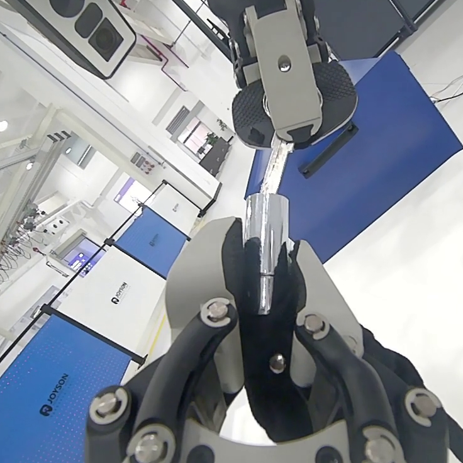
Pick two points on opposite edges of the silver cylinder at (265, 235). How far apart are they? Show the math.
Physical size: about 4.9 cm
Endpoints: (265, 193), (267, 313)
Size in pixels = sqrt((267 - 265)^2 + (313 - 193)^2) = 120 px
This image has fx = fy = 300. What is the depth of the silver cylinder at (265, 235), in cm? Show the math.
Depth = focal length * physical size / size in pixels = 300 * 4.9 / 120 = 12.2 cm
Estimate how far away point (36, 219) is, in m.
5.537
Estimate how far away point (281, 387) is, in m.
0.105
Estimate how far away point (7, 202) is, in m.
5.066
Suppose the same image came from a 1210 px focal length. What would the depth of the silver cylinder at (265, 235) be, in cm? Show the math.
Depth = focal length * physical size / size in pixels = 1210 * 4.9 / 120 = 49.4 cm
